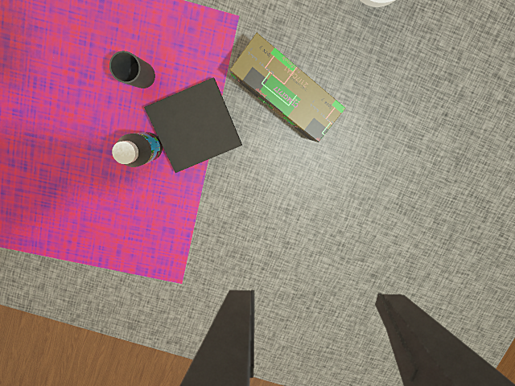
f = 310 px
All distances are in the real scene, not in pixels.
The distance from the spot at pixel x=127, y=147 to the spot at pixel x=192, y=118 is 12 centimetres.
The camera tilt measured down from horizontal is 77 degrees.
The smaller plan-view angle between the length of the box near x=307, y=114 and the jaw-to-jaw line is 36 degrees.
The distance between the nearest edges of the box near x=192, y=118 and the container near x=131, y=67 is 3 centimetres.
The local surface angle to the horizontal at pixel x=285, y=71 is 0 degrees.
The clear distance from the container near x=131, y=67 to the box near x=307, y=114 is 12 centimetres.
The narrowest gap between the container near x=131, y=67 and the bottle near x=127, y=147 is 7 centimetres.
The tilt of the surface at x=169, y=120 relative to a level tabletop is 0 degrees.
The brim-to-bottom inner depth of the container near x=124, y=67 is 7 centimetres.
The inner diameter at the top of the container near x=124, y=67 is 4 centimetres.
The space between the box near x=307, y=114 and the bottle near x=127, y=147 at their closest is 15 centimetres.
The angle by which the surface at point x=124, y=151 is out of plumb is 90 degrees.
